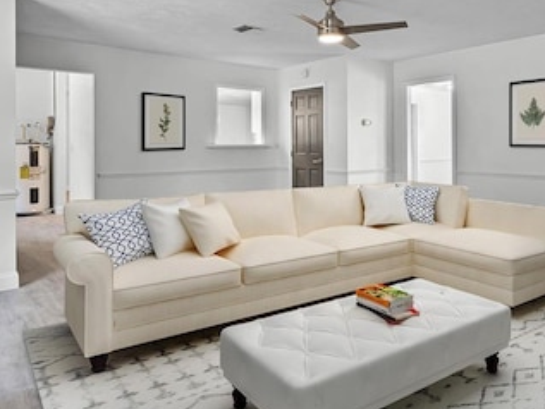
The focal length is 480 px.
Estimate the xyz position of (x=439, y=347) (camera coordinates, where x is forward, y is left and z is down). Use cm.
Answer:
(215, -76, 63)

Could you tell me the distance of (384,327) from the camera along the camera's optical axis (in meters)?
2.25

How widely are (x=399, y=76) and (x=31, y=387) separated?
592cm

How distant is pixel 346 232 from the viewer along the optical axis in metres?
3.99

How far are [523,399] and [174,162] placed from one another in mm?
5541

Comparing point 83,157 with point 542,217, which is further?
point 83,157

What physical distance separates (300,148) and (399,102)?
5.73ft

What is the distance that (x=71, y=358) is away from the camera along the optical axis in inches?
117

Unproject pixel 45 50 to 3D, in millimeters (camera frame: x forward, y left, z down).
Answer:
(5774, 2620, -1838)

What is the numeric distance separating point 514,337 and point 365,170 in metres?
4.18

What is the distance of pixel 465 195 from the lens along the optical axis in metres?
4.16

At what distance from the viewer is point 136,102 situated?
6.50 metres

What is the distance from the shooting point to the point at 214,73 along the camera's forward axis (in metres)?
7.09

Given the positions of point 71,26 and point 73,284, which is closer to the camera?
point 73,284

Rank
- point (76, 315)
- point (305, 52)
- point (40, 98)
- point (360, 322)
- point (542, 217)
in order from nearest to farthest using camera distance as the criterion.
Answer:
point (360, 322), point (76, 315), point (542, 217), point (305, 52), point (40, 98)

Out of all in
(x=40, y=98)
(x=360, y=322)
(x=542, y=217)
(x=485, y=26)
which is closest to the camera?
(x=360, y=322)

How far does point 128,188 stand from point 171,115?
1137 millimetres

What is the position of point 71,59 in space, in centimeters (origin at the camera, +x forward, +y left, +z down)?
(594, 240, -179)

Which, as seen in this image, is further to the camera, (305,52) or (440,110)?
(440,110)

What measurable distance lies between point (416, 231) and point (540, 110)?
2561 mm

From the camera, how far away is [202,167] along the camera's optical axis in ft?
23.6

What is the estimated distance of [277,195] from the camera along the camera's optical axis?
405 cm

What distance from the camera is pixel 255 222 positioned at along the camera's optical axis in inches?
153
